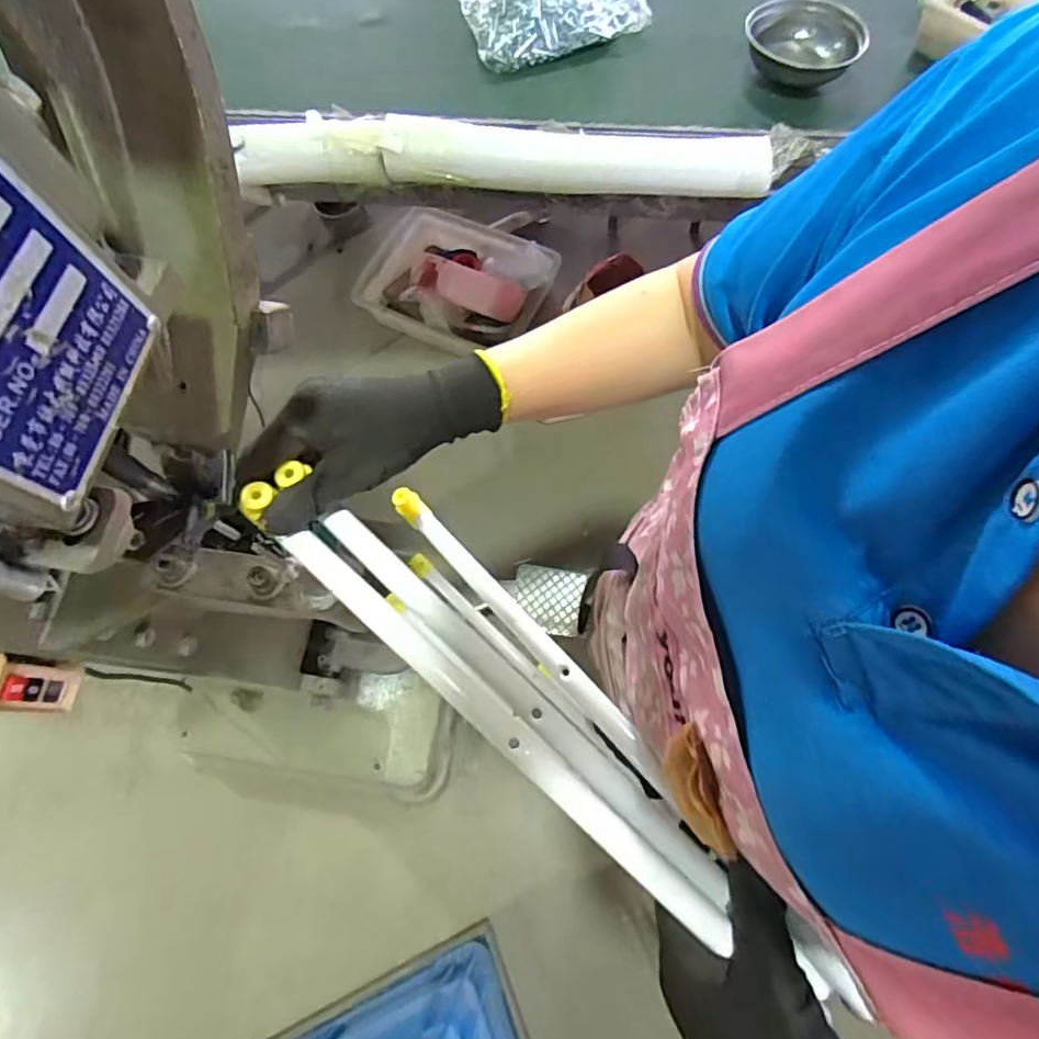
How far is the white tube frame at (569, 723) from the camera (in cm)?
37.9
